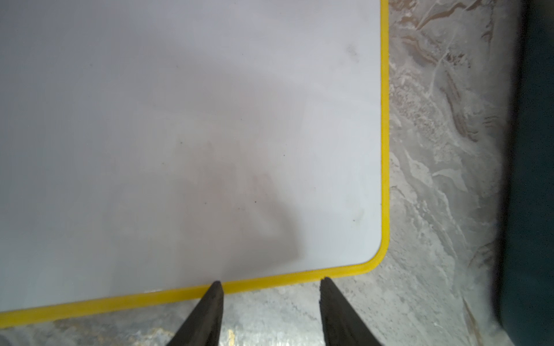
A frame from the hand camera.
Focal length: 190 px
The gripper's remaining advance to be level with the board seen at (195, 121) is 3.7 centimeters.
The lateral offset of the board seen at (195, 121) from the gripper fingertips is 3.9 centimeters to the left.
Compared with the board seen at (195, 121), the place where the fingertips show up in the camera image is lower.
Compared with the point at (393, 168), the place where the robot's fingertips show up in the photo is lower.
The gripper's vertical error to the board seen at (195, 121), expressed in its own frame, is 6.7 centimeters up.
